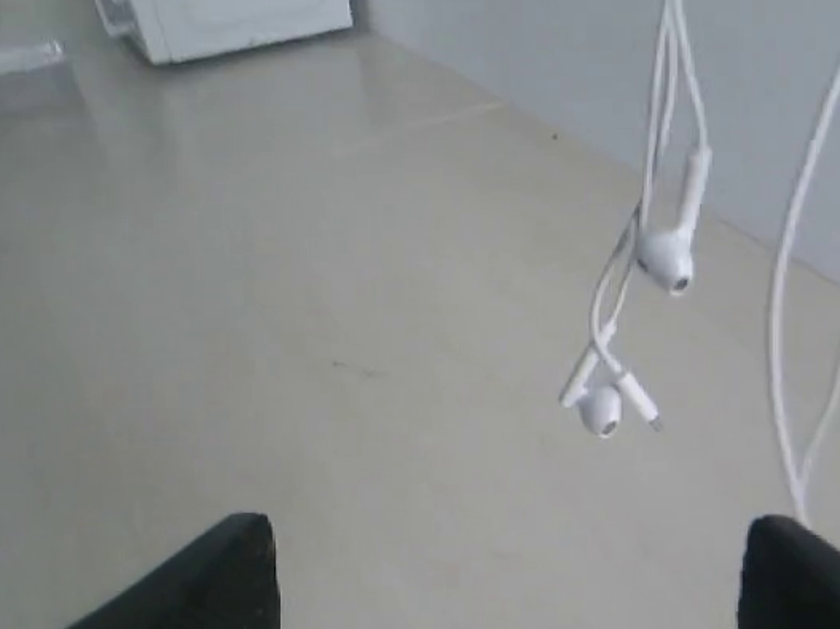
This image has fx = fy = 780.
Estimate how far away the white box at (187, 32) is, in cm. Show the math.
True span ≈ 31.7 cm
Edges: (107, 32), (330, 32)
Span in the image = 330 - 107 = 223 px
Depth = focal length · true span / span in the image = 780 · 31.7 / 223 = 110.9 cm
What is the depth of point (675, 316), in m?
0.591
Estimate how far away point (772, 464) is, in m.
0.470
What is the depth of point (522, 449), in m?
0.485
